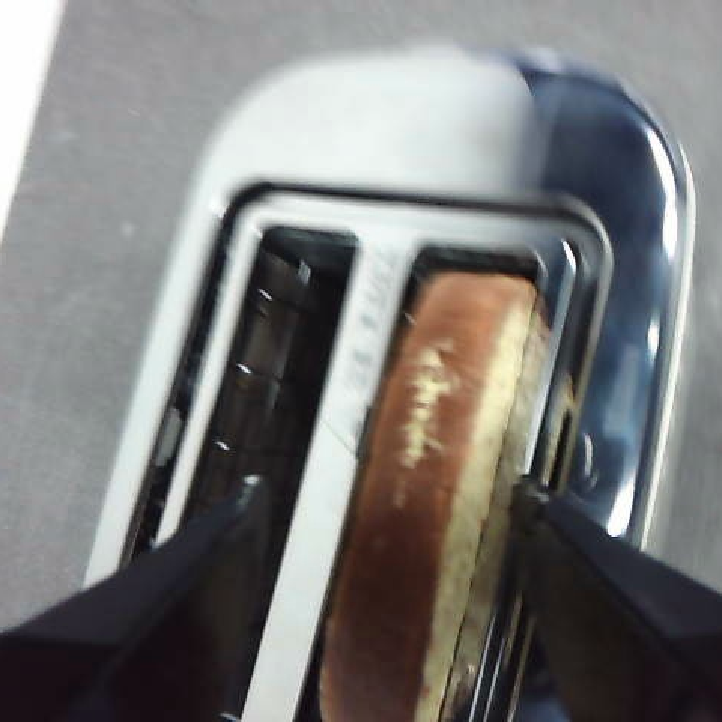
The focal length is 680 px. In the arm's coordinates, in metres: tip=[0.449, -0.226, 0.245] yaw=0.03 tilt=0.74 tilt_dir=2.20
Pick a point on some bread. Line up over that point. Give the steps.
Bread: at (430, 497)
Spot straight below the gripper: (391, 499)
Gap right in the image ≈ 0.010 m
Gap up in the image ≈ 0.001 m
Image right, in the arm's axes = (cos(yaw), sin(yaw)) = (cos(0.03), sin(0.03)) = (1.000, 0.030)
Image up, in the arm's axes = (-sin(yaw), cos(yaw)) = (-0.030, 1.000)
Move = gap right · image right + gap up · image up = 0.010 · (1.000, 0.030) + 0.001 · (-0.030, 1.000) = (0.010, 0.001) m
Target = tip + move = (0.449, -0.226) + (0.010, 0.001) = (0.459, -0.225) m
Distance to move = √(0.010² + 0.001²) = 0.010 m
Already lined up (within 0.02 m)? 0.010 < 0.02, so yes
